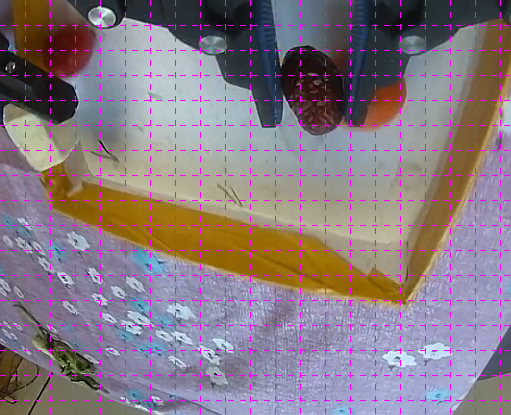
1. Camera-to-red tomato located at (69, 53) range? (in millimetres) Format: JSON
{"value_mm": 170}
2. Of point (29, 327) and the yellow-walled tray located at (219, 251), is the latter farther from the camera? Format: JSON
{"value": false}
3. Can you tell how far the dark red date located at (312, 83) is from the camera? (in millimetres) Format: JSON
{"value_mm": 104}
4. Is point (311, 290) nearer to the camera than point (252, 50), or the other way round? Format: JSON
{"value": "point (252, 50)"}
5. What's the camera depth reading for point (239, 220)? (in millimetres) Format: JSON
{"value_mm": 213}
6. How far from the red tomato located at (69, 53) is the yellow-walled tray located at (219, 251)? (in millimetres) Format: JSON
{"value_mm": 138}
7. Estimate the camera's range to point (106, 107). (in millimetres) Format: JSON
{"value_mm": 209}
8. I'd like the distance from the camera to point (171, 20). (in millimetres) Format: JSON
{"value_mm": 68}
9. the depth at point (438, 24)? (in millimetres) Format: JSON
{"value_mm": 60}
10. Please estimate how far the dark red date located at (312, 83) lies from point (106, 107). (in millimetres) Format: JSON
{"value_mm": 154}
